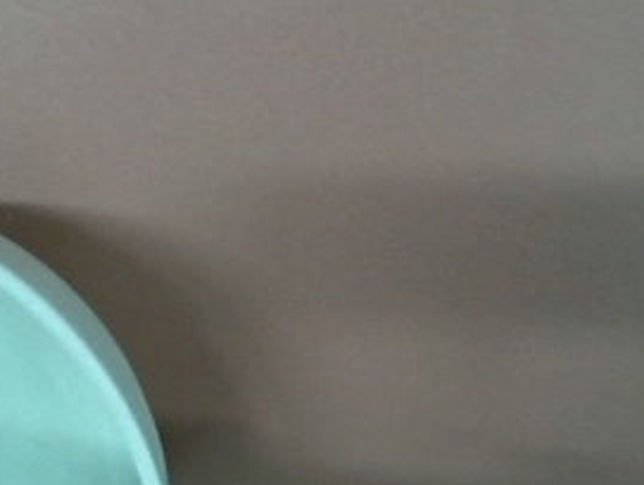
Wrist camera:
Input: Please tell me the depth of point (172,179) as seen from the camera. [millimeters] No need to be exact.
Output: 198
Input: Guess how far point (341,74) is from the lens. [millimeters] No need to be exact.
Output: 192
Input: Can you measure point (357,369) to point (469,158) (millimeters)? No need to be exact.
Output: 52
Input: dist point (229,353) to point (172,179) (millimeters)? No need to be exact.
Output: 41
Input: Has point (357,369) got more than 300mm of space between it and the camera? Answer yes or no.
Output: no
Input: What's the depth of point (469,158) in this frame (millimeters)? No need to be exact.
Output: 196
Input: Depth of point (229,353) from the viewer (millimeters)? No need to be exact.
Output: 207
